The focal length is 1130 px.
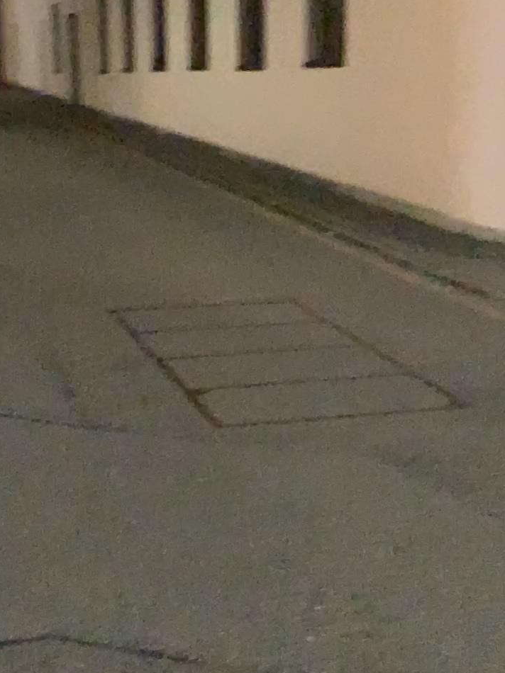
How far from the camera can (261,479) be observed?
4093mm

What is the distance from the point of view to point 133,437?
448 centimetres

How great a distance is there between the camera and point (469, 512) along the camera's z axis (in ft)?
12.7

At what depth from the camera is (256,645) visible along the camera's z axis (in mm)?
2972

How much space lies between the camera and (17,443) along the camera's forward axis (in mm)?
4356

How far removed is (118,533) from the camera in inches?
142

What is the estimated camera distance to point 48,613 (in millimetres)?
3093

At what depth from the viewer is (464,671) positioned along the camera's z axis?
9.46 feet
